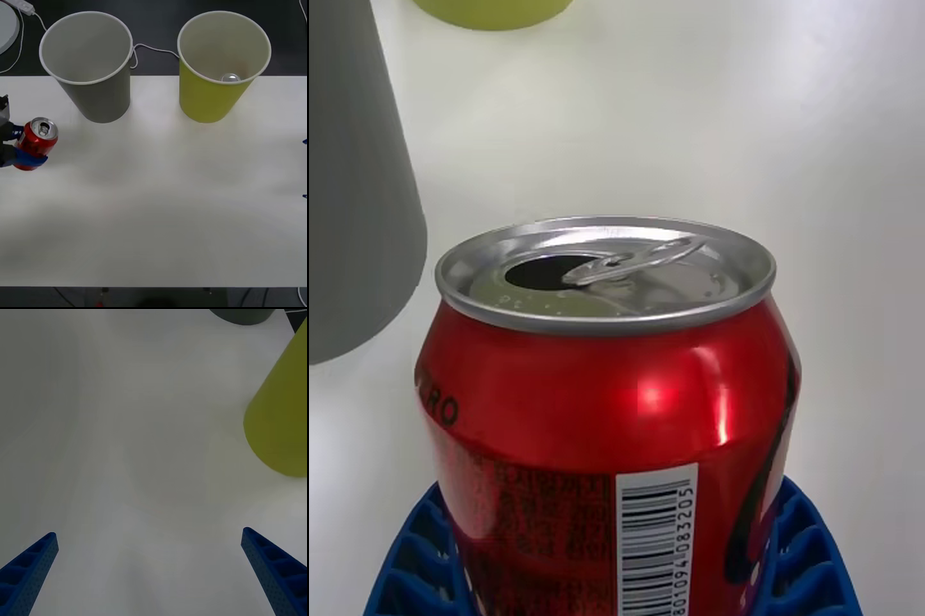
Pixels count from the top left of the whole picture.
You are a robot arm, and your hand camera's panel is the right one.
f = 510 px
Give me the range from the camera to point (901, 434).
Answer:
The depth is 320 millimetres.
How far does point (889, 288) sit from point (834, 259)?
Answer:
Around 44 millimetres, point to point.
Depth-wise, which is further back, point (894, 45) or point (511, 219)?
Answer:
The more distant is point (894, 45).
how far away is point (834, 259) from the camera in this shot
Answer:
Depth: 368 millimetres.
What's the z-distance of point (345, 601) from the camera?
Answer:
250 millimetres.
Judging from the image, how far is point (511, 219) from point (345, 601)?
Answer:
I get 240 millimetres.
I'd like the distance from the camera to point (639, 119).
Answer:
Point (639, 119) sits about 402 millimetres away.
What's the z-distance of point (889, 288) from the camera?
Answer:
About 364 millimetres from the camera.
